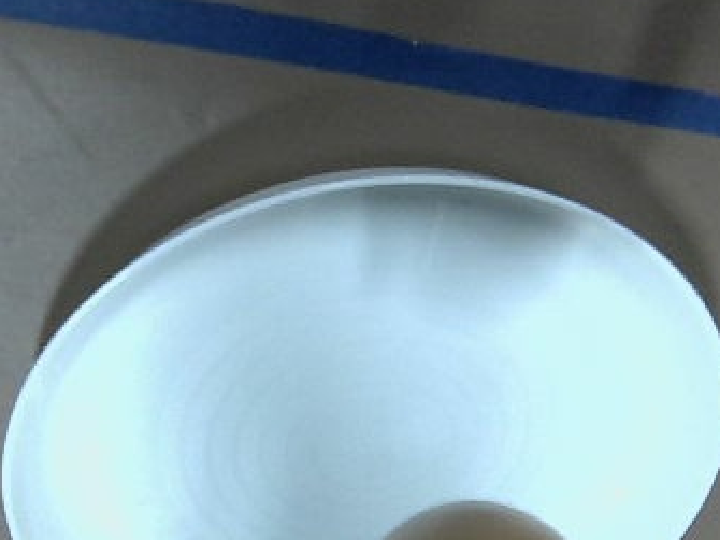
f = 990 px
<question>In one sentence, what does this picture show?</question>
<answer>A large, pale round dish sits on a brownish-grey surface below a strip of tape, with a rounded tan object partly visible at the bottom edge.</answer>
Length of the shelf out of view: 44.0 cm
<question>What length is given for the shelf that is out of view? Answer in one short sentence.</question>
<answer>The shelf's length is given as 44.0 cm.</answer>
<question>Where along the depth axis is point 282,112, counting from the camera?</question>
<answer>21.3 centimetres.</answer>
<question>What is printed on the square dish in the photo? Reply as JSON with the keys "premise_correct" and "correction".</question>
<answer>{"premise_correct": false, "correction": "The dish is round, not square, and no print can be seen on it."}</answer>
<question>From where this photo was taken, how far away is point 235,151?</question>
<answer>21.6 centimetres.</answer>
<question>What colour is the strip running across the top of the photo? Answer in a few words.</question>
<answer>Dark blue</answer>
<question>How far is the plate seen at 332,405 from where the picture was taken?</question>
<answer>25.4 centimetres.</answer>
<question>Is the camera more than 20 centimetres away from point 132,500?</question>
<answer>Yep.</answer>
